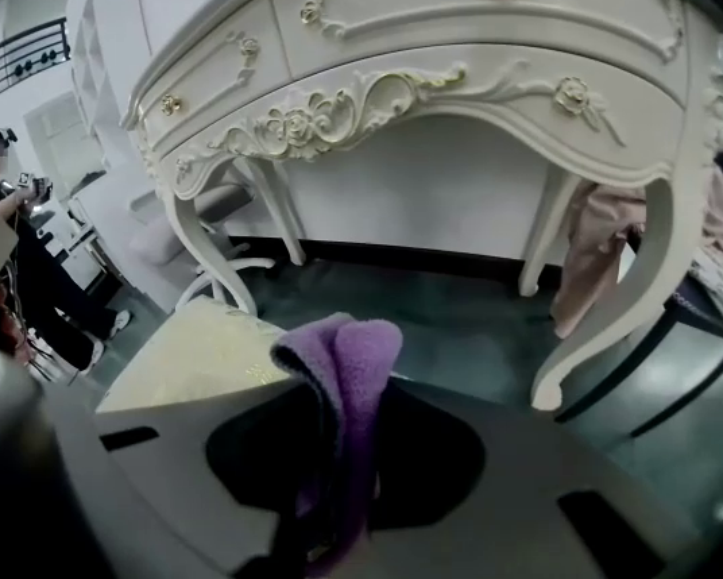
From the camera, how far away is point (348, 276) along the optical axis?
2.780ft

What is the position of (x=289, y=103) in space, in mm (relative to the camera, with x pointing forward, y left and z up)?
(158, 74, 196)

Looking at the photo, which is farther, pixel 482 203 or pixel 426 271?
pixel 426 271

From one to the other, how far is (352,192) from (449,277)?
1.573ft

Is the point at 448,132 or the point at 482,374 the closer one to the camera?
the point at 448,132

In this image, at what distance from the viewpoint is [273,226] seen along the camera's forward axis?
90.7 cm

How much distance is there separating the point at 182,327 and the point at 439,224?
2.304ft

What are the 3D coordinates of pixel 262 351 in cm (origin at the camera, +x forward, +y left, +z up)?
(14.6, 7.7, -4.9)

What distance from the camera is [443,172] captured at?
515 millimetres

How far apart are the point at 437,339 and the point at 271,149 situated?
61.7cm

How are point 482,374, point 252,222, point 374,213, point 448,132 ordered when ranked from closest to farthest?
1. point 448,132
2. point 482,374
3. point 374,213
4. point 252,222

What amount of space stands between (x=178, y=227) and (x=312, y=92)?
19.40 inches

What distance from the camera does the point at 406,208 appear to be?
641 millimetres

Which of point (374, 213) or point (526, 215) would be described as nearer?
point (526, 215)

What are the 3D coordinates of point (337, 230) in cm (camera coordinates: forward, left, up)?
(80.7, 9.6, 24.4)

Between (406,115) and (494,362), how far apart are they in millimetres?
617

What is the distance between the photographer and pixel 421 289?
739mm

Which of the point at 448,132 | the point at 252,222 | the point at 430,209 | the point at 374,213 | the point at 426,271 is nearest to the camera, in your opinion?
the point at 448,132

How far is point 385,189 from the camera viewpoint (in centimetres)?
61.5

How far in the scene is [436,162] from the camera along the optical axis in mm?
502

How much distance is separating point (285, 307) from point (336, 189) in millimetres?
497

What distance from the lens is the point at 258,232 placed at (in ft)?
3.238

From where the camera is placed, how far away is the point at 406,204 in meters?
0.630
